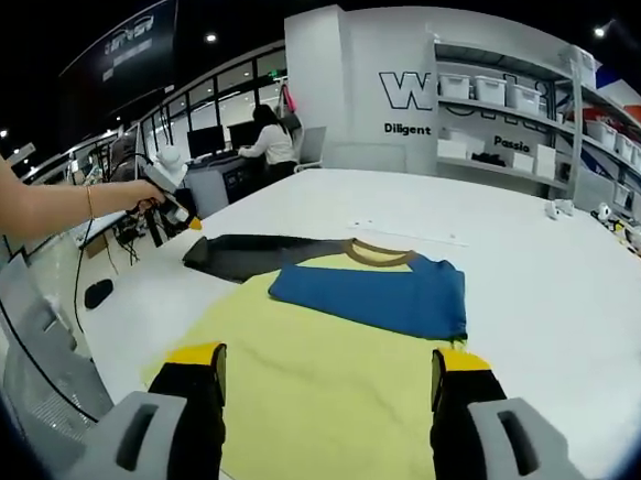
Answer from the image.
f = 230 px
Calculate the distance from the garment at <322, 375> to the spot at pixel <265, 340>. 4 in
Looking at this photo, is the garment at <322, 375> or the seated person at <270, 142> farther from where the picture was taken? the seated person
How distant is the seated person at <270, 142> from the spot at pixel <306, 324>? 80 in
Between the spot at pixel <451, 316> and the spot at pixel <420, 119>, which is at greater depth? the spot at pixel <420, 119>
Between the spot at pixel <171, 101> and the spot at pixel <439, 182>, how far is it? 230 in
Which is farther away in this picture, the spot at pixel <171, 101> or the spot at pixel <306, 324>? the spot at pixel <171, 101>
Give me the depth of the spot at pixel <265, 340>. 11 in
distance from the spot at pixel <451, 316> to the spot at pixel <420, 119>? 100 in
